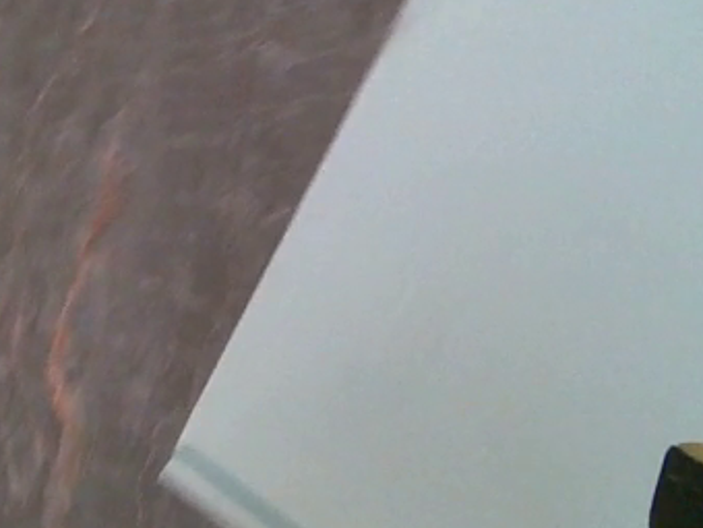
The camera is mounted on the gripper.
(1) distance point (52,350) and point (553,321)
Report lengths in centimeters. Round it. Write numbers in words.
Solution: Sixteen centimetres.
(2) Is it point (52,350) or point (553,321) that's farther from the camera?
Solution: Point (52,350).
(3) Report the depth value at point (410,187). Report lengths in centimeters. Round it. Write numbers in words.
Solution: Eighteen centimetres.
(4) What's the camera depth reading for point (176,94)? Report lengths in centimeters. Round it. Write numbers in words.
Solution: Twenty-five centimetres.
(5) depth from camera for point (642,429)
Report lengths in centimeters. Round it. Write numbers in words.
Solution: Sixteen centimetres.
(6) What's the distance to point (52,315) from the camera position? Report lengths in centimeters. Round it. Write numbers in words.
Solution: Twenty-six centimetres.
